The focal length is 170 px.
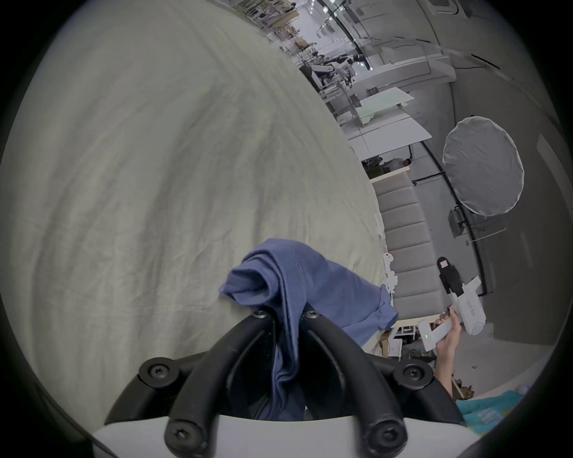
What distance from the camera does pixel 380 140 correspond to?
261.5 cm

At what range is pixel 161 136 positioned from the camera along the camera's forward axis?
92 mm

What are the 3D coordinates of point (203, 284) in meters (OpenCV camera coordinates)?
(-0.056, 0.037, 0.102)

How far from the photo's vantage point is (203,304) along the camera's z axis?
0.323 ft

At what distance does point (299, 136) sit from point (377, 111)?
13.150ft

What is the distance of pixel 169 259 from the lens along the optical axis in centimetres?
8.8

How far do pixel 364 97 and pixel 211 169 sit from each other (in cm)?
619.8

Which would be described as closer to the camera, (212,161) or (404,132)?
(212,161)

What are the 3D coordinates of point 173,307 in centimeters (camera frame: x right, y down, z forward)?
(-6.9, 4.7, 8.2)

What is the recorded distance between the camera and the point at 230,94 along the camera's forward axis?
16.6 cm

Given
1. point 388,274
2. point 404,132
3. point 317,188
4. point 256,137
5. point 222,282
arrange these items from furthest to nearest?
point 404,132 → point 388,274 → point 317,188 → point 256,137 → point 222,282

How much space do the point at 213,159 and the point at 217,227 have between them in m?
0.061

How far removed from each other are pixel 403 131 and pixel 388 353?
3644 millimetres

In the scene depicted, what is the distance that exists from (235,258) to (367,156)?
3175mm

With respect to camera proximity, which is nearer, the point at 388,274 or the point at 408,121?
the point at 388,274

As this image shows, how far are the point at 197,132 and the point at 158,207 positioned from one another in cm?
7.8

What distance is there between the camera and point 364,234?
0.545 metres

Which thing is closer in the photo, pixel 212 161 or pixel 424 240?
pixel 212 161

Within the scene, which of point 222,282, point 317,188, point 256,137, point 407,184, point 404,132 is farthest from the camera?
point 404,132

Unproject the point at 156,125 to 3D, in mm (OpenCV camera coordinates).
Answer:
(-99, -79, 88)

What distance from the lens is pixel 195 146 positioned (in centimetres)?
11.8

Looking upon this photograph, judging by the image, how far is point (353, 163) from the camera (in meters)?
0.824

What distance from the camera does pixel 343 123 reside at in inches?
146.07
